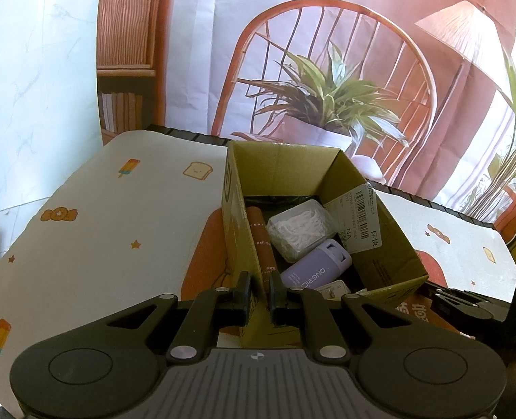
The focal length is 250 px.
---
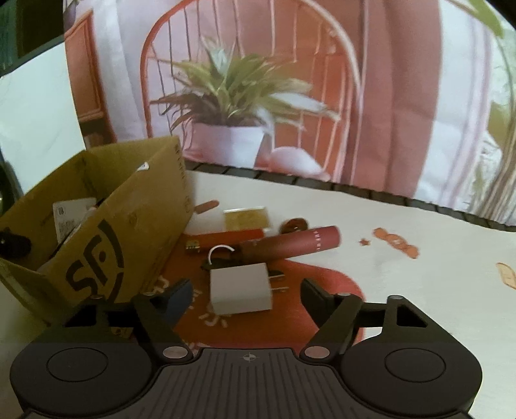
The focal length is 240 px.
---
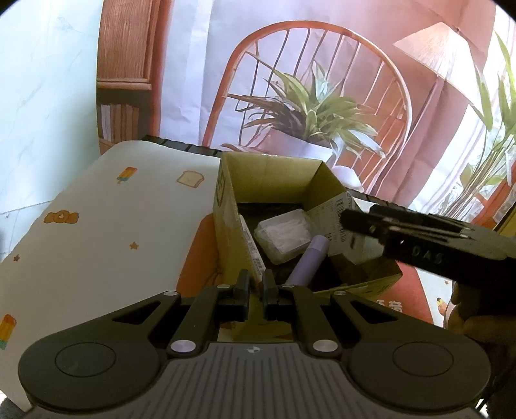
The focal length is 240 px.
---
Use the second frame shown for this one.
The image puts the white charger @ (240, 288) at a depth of 7.1 inches.
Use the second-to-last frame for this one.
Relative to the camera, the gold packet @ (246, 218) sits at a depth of 11.3 inches.
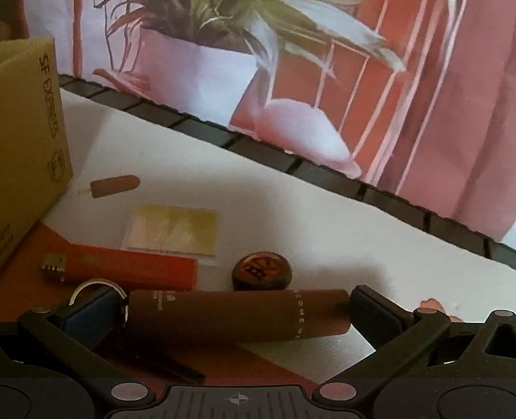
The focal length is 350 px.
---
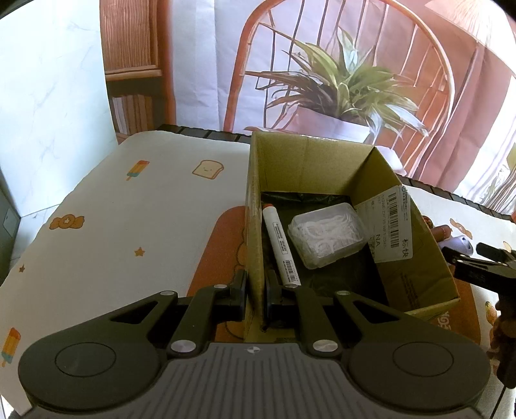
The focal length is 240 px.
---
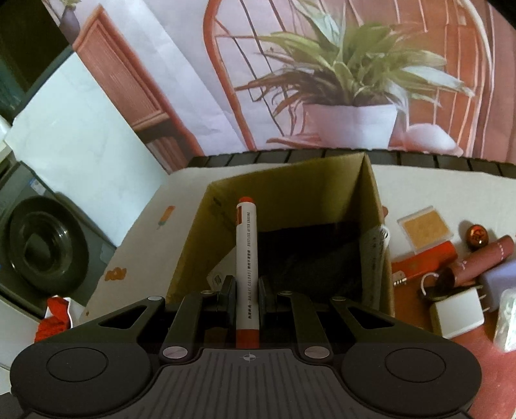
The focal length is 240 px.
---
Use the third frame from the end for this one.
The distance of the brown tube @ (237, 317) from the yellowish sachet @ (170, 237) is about 3.1 inches.
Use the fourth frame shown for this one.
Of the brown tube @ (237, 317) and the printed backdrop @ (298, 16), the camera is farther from the printed backdrop.
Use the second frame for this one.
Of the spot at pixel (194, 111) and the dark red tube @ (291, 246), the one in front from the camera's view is the dark red tube @ (291, 246).
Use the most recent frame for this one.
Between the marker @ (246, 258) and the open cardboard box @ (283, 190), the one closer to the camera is the marker.
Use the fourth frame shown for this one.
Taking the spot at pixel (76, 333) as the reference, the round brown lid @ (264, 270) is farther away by 3.5 inches.
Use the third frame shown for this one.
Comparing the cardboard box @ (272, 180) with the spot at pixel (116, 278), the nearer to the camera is the spot at pixel (116, 278).
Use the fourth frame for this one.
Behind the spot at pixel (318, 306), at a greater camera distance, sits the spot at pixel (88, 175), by 3.5 inches.
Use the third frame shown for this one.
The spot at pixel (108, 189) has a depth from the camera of 13.3 inches.
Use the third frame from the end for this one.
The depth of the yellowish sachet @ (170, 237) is 7.9 inches.
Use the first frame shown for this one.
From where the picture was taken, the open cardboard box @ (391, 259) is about 9.0 inches away.
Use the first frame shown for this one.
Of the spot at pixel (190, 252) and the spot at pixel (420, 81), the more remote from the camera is the spot at pixel (420, 81).
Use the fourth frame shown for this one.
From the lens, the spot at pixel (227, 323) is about 5.5 inches away.
